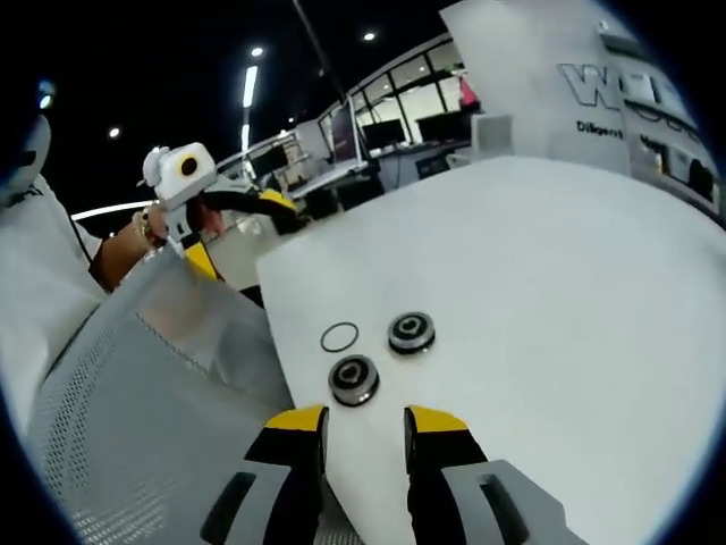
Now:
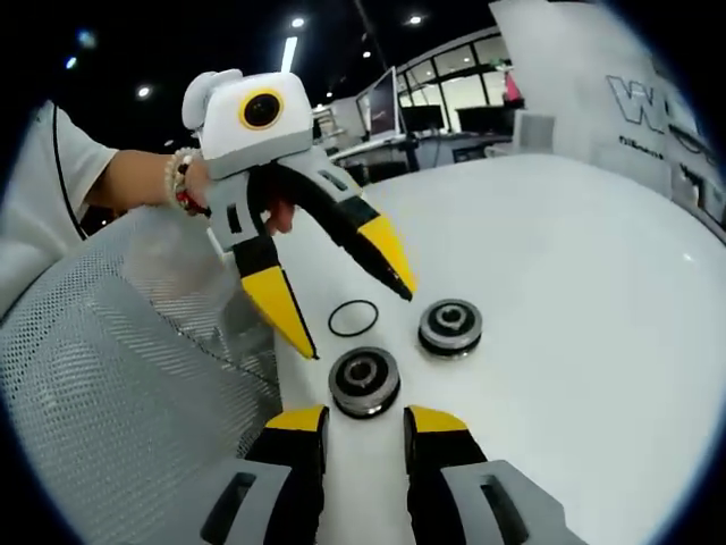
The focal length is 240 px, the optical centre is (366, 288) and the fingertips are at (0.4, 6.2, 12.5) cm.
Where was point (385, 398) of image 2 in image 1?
[370, 387]
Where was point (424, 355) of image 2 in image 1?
[394, 356]
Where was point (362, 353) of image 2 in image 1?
[349, 360]
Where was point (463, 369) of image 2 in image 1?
[424, 362]
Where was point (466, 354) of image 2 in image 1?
[426, 350]
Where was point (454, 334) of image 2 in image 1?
[413, 337]
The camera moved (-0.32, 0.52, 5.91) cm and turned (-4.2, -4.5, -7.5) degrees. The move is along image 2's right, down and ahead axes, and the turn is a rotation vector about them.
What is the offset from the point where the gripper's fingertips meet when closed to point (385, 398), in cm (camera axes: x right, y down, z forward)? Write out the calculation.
Match in image 1: (370, 387)
Lens distortion: small
With the camera's turn undone = (370, 387) rotated by (4.2, 4.5, 7.5) degrees = (377, 368)
Parallax in y = 368 - 398 = -30 px
Pixels from centre = 368 - 288 = 80 px
Depth = (focal length · move down - pixels from centre · move ahead) / parallax = (240 · 0.52 - 80 · 5.91) / (-30) = (124.8 - 472.8) / (-30) = -348 / (-30) = 11.6 cm
Right of the camera ≈ 1.0 cm
Down from the camera ≈ 5.7 cm
From the fingertips = (right, down, depth) - fingertips = (1.0, 5.7, 11.6) - (0.4, 6.2, 12.5) = (0.6, -0.5, -0.9) cm
Would closing now pinch that exact spot? yes
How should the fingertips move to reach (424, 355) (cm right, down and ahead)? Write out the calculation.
Match in image 1: (394, 356)
Lens distortion: too large to triangulate
Depth by eye ≈ 15.2 cm
Right of the camera ≈ 3.9 cm
Down from the camera ≈ 4.5 cm
From the fingertips = (right, down, depth) - fingertips = (3.9, 4.5, 15.2) - (0.4, 6.2, 12.5) = (3.5, -1.7, 2.7) cm
Would closing now pinch that exact spot? no
